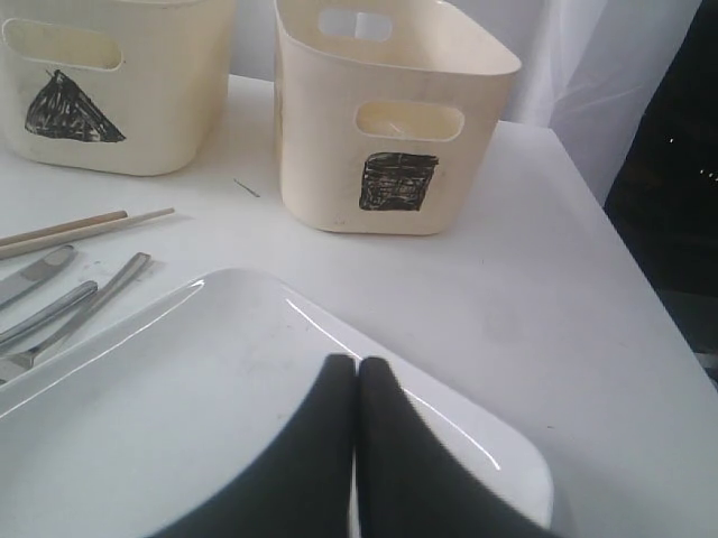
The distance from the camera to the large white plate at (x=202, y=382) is 296 mm.
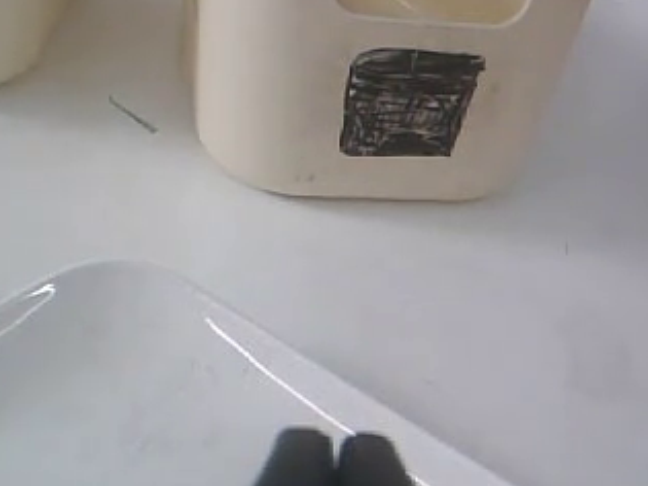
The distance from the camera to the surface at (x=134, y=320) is 353 mm.
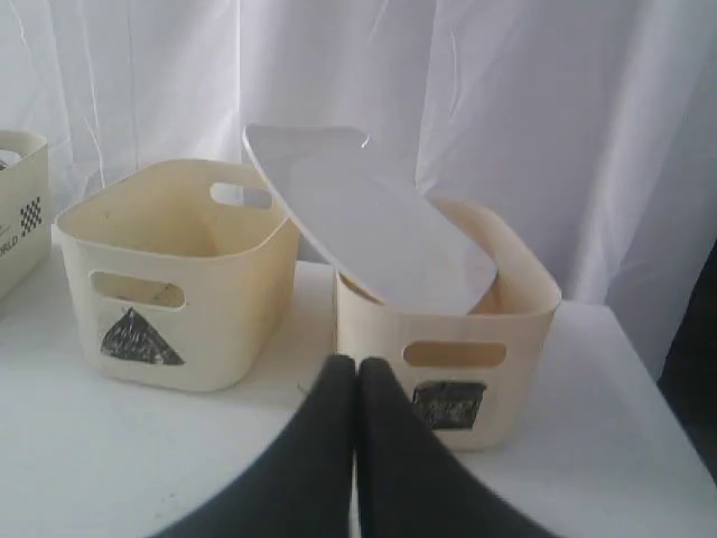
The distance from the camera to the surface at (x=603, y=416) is 523 mm.
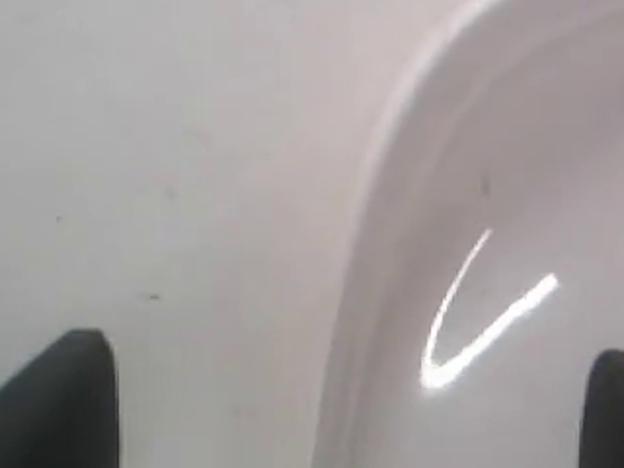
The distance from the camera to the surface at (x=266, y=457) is 200 mm.
